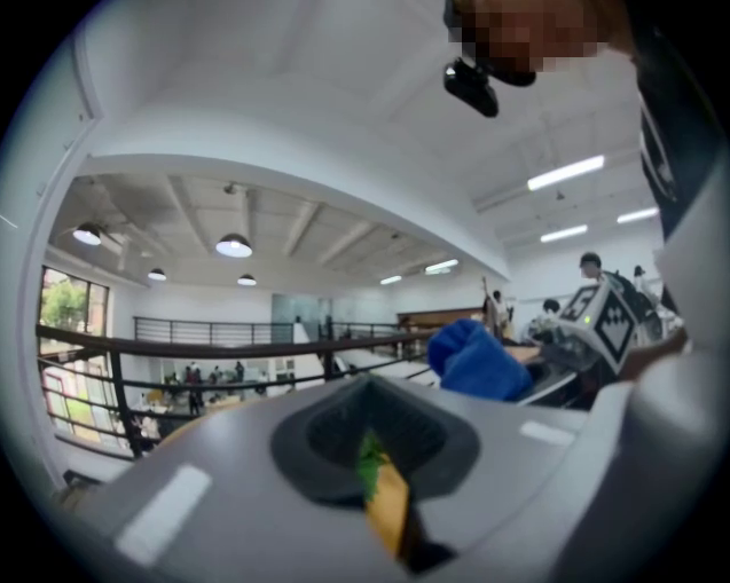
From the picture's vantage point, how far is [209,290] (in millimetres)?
4229

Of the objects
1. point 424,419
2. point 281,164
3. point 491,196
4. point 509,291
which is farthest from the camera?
point 509,291

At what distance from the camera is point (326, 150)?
1294mm

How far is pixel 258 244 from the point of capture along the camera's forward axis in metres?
4.94

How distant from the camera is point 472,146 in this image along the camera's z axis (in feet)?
6.62

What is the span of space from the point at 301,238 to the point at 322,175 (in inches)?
154.72

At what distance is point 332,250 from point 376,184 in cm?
392.8

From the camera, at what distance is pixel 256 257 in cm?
508.2

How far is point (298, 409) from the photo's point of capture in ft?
0.21

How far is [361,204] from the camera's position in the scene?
1484 millimetres

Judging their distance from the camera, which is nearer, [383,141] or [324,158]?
[324,158]

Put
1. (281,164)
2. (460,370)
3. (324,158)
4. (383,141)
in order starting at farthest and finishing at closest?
(383,141), (324,158), (281,164), (460,370)

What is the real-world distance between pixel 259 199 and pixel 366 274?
14.463ft

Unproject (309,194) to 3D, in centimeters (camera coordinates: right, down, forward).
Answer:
(-45.9, -81.2, 129.7)

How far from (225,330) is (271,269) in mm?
2420

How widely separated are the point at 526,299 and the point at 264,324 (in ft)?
27.03

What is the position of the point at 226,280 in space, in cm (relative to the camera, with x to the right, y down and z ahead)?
(-425.9, -35.6, 450.1)

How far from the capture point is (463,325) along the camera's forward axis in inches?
6.20

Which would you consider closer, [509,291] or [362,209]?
[362,209]

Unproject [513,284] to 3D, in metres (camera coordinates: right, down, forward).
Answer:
(4.760, -0.226, 4.508)

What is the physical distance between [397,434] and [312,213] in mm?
4097

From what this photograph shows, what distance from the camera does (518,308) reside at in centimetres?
435.3

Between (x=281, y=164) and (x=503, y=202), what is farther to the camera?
(x=503, y=202)
